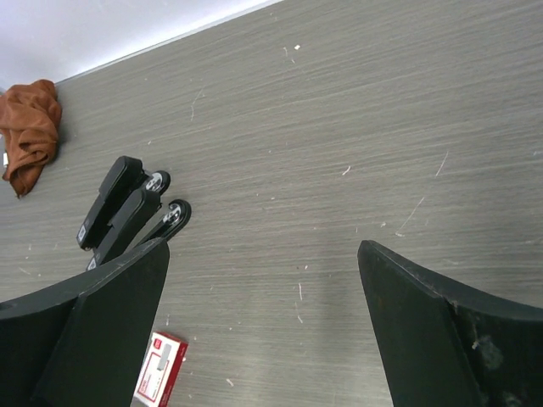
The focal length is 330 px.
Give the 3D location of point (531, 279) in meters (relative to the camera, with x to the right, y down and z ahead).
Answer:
(0.208, 0.057, 0.259)

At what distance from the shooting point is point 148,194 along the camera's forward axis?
0.384m

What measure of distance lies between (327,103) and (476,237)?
21.9cm

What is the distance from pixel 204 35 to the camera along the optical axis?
55.9cm

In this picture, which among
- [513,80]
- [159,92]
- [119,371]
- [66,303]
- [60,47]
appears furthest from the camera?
[60,47]

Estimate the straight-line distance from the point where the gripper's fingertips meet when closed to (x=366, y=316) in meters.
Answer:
0.193

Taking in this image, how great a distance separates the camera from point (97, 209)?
431 mm

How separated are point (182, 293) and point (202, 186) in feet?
0.454

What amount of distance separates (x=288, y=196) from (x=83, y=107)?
0.495 m

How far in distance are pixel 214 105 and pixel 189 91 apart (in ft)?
0.212

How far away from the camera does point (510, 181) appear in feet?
0.950

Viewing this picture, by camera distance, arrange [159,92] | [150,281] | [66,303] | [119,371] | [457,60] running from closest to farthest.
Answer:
[66,303] → [119,371] → [150,281] → [457,60] → [159,92]

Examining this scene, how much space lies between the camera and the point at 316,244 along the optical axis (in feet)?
1.127

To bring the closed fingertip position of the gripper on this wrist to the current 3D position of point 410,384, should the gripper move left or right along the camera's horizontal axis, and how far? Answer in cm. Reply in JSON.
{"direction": "right", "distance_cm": 4.5}

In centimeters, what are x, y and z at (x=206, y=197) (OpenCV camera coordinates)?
(-7.7, -1.2, 42.7)

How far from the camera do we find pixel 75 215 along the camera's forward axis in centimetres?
52.8

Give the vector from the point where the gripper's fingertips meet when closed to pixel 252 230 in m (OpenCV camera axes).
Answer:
(-0.014, 0.008, 0.232)

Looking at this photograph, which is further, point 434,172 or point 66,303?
point 434,172

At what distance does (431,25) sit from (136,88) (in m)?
0.469

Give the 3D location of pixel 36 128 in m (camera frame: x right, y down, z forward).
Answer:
(-0.414, -0.142, 0.591)

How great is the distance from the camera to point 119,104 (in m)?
0.590

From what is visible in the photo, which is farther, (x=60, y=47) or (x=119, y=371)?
(x=60, y=47)

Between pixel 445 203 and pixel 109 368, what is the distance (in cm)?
30.1

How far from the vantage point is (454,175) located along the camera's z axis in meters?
0.311

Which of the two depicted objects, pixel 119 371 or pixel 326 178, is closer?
pixel 119 371

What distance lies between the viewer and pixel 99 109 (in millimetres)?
611

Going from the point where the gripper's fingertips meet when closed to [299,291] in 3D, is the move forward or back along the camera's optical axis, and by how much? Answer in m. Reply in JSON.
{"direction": "forward", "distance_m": 0.184}
